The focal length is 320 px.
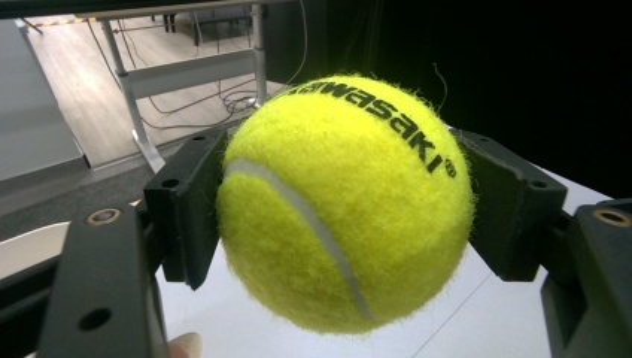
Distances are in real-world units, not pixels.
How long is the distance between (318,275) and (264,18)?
2282 millimetres

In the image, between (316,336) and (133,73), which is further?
(133,73)

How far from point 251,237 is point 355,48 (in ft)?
5.670

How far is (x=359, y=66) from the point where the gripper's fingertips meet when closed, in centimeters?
167.9

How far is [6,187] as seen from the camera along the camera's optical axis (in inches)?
54.46

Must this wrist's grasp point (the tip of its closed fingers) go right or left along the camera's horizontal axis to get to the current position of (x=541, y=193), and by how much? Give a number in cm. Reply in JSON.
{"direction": "right", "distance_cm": 4.6}

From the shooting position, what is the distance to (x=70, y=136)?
1.436 m

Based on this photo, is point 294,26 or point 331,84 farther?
point 294,26

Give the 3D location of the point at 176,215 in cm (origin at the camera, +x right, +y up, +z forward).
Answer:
(-3.1, -0.8, 7.2)

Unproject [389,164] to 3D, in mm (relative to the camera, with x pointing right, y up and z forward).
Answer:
(13, 2, 56)

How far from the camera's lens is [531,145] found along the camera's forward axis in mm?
1113

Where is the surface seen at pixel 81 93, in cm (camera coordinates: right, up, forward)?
(-164.9, 60.2, 225.5)

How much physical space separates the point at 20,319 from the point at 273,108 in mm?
64

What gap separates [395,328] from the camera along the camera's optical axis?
12.56 inches

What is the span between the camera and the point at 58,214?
4.351 feet

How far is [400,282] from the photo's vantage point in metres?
0.061

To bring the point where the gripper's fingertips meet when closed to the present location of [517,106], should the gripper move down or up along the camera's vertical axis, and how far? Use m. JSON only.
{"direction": "up", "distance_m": 0.247}

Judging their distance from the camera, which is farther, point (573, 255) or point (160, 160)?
point (160, 160)

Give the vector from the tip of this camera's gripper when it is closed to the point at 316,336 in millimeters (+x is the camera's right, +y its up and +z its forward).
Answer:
(-4, -155, 201)

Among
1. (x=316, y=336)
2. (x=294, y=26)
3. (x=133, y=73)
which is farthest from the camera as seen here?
(x=294, y=26)

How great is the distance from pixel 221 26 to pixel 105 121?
7.233ft

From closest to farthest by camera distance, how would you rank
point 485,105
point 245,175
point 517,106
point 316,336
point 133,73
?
point 245,175, point 316,336, point 517,106, point 485,105, point 133,73

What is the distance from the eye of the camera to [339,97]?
62 mm

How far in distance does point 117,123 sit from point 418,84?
1737 millimetres

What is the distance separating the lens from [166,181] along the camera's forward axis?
0.075 m

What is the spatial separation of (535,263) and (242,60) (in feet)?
6.675

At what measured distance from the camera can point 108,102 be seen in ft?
7.106
